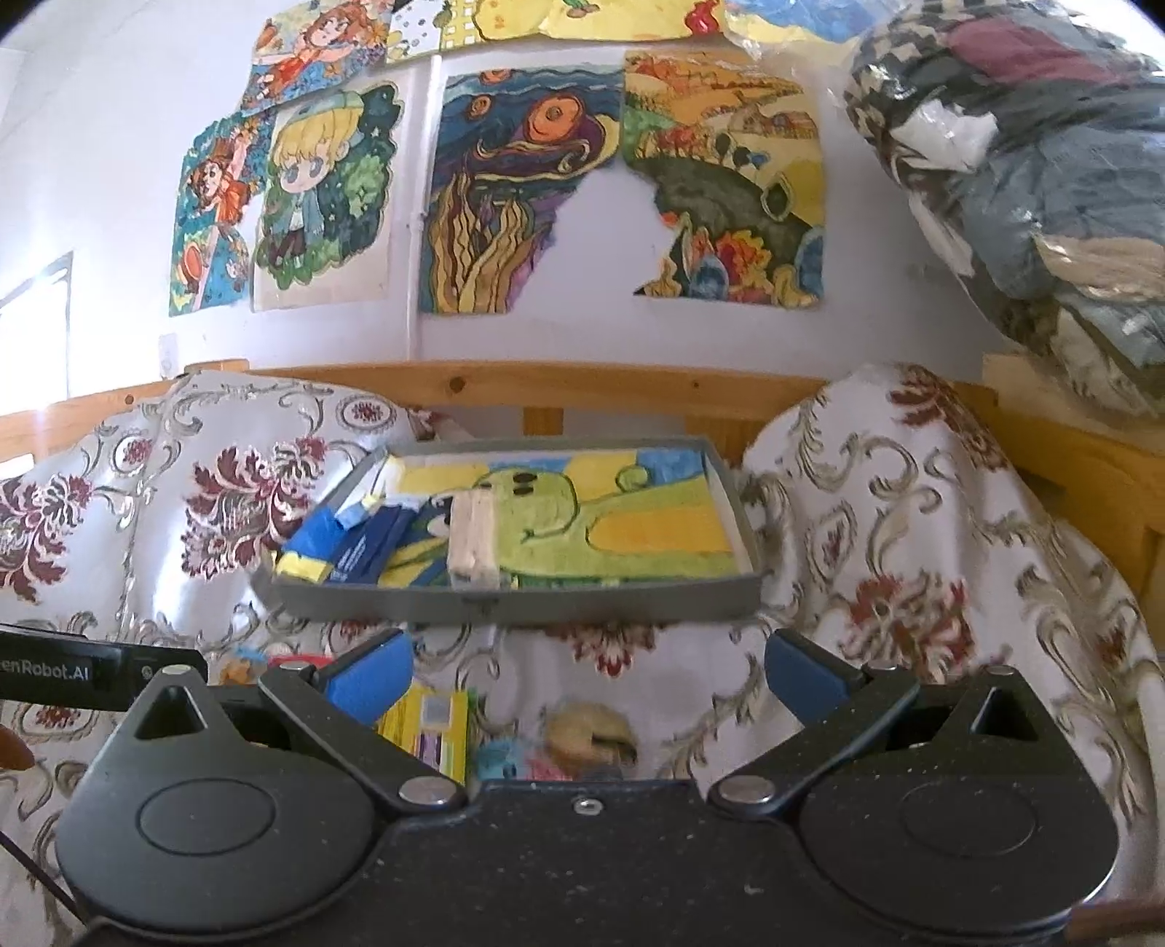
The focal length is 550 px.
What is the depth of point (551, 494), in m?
0.512
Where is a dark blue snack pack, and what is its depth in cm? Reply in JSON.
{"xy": [368, 547], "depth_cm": 41.8}
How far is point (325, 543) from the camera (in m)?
0.417
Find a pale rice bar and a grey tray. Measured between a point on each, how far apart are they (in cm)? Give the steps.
Pale rice bar: pixel (474, 543), depth ~ 38.8 cm
Grey tray: pixel (510, 605), depth ~ 34.1 cm
Offset across the image ~ 4.9 cm
Depth offset = 38.8 - 34.1 = 4.7 cm
Total distance = sqrt(offset across the image**2 + depth offset**2) = sqrt(4.9**2 + 4.7**2) = 6.8 cm
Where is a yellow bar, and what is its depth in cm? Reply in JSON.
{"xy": [430, 725], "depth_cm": 27.0}
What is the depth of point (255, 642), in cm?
34.0
